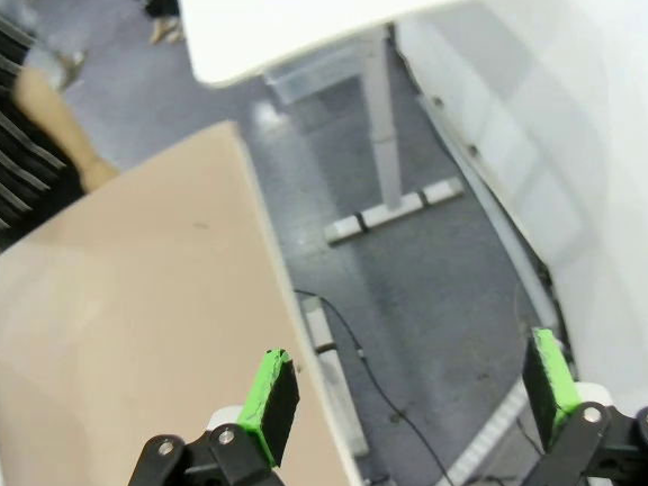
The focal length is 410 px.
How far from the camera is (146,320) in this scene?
434mm

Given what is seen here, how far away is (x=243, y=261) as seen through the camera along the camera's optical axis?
0.430 metres

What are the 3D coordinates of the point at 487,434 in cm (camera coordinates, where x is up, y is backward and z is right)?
(-55.9, -104.8, 48.0)

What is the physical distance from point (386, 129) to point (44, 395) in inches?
33.20

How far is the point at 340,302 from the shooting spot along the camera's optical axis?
4.328 feet

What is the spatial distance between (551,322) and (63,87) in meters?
3.014

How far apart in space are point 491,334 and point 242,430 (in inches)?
47.97

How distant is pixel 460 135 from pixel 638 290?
90.5cm

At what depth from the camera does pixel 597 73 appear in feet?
1.825

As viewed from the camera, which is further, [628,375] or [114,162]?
[114,162]

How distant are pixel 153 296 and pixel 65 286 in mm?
160

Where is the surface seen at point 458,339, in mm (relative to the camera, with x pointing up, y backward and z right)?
(-291, -1184, 410)

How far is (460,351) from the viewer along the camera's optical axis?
1.167 meters

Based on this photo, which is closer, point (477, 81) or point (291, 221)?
point (477, 81)

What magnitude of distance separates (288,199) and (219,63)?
984 millimetres

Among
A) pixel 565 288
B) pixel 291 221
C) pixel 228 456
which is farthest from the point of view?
pixel 291 221

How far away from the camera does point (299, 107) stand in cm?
173.7

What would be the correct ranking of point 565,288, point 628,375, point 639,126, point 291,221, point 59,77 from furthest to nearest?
point 59,77, point 291,221, point 565,288, point 628,375, point 639,126

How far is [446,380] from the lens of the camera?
1144mm

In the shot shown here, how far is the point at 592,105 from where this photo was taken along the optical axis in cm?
61.4

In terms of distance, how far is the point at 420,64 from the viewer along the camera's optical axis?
4.779ft

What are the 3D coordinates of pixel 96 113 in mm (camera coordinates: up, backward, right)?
(775, -2083, -1338)

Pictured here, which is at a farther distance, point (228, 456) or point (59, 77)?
point (59, 77)
